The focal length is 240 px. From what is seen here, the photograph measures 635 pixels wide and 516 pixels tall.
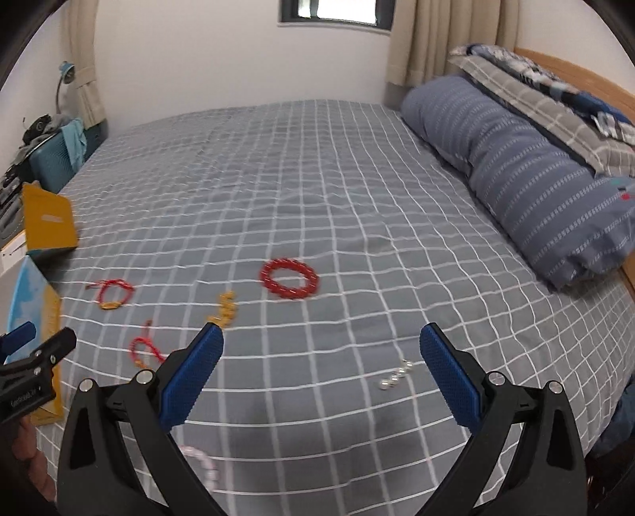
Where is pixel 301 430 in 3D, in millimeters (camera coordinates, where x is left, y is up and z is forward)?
(21, -165, 193)

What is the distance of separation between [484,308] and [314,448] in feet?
0.918

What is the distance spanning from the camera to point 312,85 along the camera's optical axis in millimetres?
880

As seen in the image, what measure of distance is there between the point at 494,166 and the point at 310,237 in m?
0.425

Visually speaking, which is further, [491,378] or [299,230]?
[299,230]

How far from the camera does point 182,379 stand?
0.222 ft

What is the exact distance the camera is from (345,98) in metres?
0.938

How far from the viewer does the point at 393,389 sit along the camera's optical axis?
224 millimetres

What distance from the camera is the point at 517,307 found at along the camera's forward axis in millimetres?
284

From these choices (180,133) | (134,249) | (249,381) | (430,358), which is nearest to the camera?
(430,358)

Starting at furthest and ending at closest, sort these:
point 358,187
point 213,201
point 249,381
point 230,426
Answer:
point 358,187
point 213,201
point 249,381
point 230,426

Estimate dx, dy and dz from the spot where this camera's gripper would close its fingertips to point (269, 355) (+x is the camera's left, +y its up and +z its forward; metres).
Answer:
(0.060, -0.068, 0.116)

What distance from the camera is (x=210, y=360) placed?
93 millimetres

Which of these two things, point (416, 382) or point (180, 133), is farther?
point (180, 133)

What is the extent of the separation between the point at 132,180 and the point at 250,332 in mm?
670

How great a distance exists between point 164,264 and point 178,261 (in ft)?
0.084

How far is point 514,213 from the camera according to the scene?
1.191 feet

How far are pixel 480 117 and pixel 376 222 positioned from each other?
1.368ft

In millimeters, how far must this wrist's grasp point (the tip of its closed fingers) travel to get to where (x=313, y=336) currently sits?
146

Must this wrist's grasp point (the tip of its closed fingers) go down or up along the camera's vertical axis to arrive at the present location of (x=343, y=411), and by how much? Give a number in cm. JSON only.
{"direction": "down", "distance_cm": 11.4}

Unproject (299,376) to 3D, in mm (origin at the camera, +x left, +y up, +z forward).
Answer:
(25, -121, 231)

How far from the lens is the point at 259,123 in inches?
31.14

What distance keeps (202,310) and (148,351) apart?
9.2 centimetres

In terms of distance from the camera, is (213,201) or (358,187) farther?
(358,187)

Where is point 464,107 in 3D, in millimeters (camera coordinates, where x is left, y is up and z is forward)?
(-385, 413, 490)

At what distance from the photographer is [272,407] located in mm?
206

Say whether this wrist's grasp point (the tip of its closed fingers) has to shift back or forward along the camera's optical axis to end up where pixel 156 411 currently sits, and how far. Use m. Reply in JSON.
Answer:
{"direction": "back", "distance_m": 0.078}
